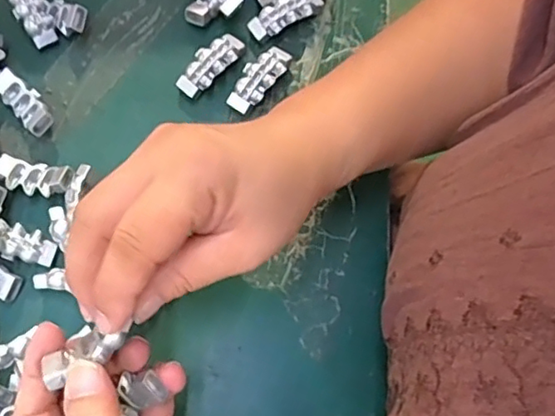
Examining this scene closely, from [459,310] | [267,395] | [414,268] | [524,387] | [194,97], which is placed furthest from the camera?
[194,97]

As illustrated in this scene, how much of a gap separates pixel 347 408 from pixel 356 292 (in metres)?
0.063

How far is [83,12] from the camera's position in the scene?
1.169 feet

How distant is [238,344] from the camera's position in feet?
1.038

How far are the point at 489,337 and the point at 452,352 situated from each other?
0.052ft

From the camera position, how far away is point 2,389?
0.922 feet

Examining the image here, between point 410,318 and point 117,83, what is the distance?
0.757 ft

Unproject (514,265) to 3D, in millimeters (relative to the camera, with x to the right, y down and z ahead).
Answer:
(79, 20, 208)

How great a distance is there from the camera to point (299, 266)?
1.091 feet

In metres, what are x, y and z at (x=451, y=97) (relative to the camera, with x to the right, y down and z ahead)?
(0.083, -0.053, 0.298)

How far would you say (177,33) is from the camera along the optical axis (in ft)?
1.226

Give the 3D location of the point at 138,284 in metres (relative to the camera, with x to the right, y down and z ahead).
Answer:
(-0.051, 0.028, 0.206)

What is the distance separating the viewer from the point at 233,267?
23.5 centimetres

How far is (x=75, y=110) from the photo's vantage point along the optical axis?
1.162 feet

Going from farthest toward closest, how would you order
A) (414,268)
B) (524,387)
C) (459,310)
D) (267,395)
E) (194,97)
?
(194,97) → (267,395) → (414,268) → (459,310) → (524,387)

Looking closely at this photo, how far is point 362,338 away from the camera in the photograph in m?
0.323

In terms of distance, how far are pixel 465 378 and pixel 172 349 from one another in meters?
0.162

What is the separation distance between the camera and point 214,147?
217 mm

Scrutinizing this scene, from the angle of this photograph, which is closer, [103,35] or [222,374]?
[222,374]

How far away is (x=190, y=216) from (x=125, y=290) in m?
0.036

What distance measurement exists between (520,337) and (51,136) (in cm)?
27.8

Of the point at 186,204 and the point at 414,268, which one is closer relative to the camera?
the point at 186,204
